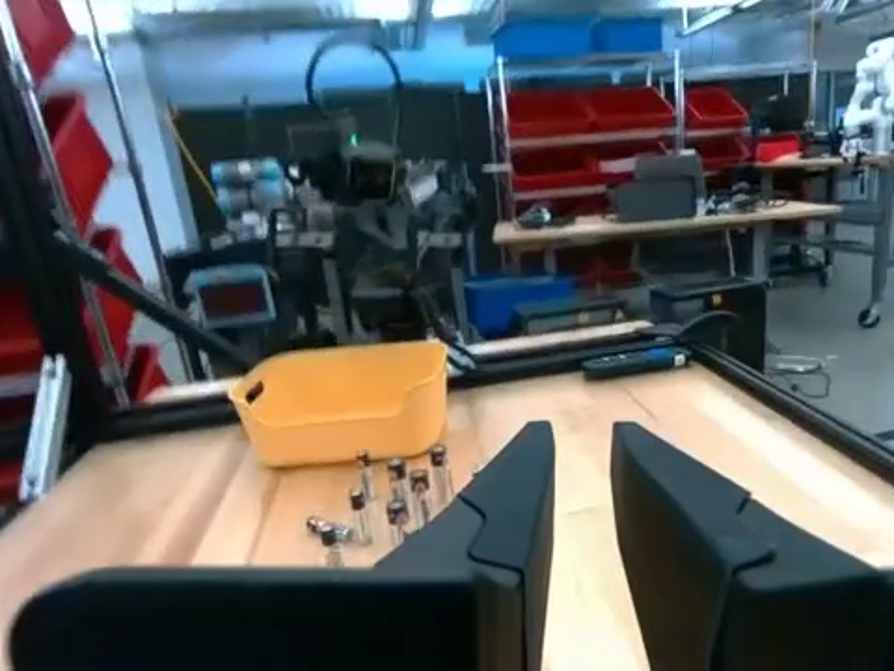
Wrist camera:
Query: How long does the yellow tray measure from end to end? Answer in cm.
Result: 19.3 centimeters.
